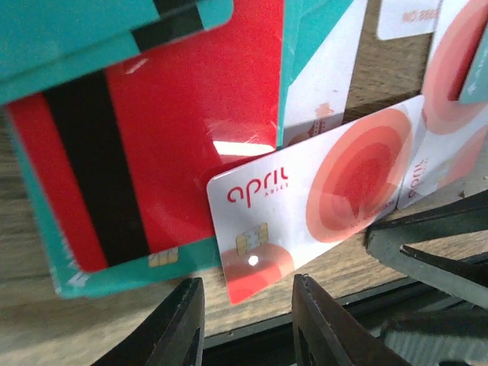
Would swinging the camera right bring the red circle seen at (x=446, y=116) closer to the middle of the image?
Answer:
Yes
Suppose the picture is mirrored top-to-bottom. Is the white card seen at (x=288, y=205) then to the left or right of the red circle?
Answer:
Left
Which of the white card seen at (x=288, y=205) or the red circle survives longer if the picture is cropped upward from its bottom?
Answer:
The red circle
